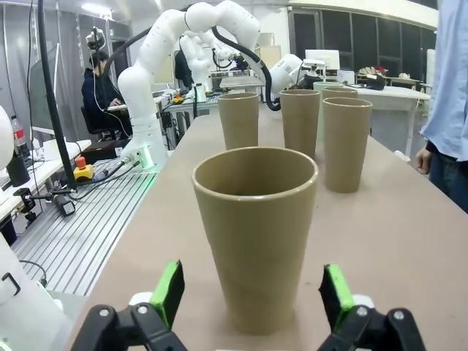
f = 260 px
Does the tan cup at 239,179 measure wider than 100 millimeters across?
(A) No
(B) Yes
A

